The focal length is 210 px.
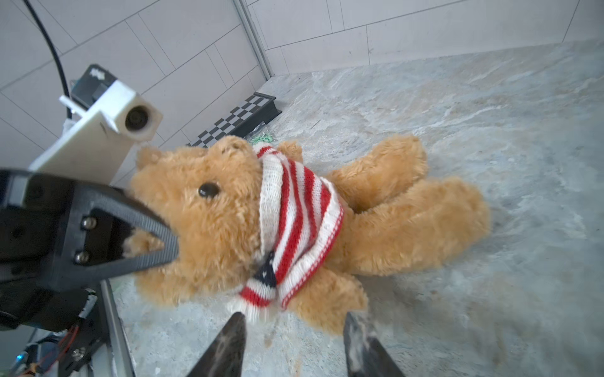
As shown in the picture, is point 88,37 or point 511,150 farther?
point 88,37

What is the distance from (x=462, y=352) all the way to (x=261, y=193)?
0.196 m

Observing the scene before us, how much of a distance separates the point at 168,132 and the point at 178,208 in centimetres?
63.4

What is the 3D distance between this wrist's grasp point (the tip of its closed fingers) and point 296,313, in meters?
0.059

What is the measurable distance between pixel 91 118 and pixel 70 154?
2.8cm

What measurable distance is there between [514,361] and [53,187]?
332 mm

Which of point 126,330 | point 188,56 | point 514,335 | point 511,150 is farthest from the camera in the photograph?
point 188,56

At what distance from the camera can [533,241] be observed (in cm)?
19.2

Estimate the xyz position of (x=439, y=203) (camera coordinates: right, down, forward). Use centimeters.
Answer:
(11.8, 0.0, 16.7)

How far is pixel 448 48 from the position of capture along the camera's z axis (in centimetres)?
43.9

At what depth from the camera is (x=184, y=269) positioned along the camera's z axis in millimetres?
134

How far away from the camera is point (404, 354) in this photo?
0.589 ft

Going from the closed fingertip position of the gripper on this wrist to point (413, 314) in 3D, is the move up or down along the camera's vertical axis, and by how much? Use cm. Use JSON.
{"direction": "down", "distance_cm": 4.6}

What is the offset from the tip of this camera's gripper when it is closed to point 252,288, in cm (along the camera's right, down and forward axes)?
(-2.5, 0.3, 4.7)

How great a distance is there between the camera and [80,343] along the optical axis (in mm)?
320

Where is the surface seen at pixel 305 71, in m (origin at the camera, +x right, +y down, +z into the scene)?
(0.050, -0.414, 0.711)

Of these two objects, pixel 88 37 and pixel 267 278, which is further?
pixel 88 37

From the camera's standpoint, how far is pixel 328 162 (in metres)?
0.367

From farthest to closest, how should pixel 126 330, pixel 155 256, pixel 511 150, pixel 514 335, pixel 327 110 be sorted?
pixel 327 110
pixel 126 330
pixel 511 150
pixel 514 335
pixel 155 256

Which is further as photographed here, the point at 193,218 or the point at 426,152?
the point at 426,152

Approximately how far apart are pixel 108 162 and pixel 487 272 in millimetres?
341

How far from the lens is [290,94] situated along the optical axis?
2.007ft

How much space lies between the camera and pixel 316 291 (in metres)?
0.142

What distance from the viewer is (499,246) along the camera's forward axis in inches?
7.87

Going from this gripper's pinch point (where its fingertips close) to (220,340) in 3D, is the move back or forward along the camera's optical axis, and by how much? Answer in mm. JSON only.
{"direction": "back", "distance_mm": 20}

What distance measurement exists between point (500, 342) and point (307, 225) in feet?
0.570

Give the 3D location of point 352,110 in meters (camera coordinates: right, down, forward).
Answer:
(0.127, -0.179, 0.437)
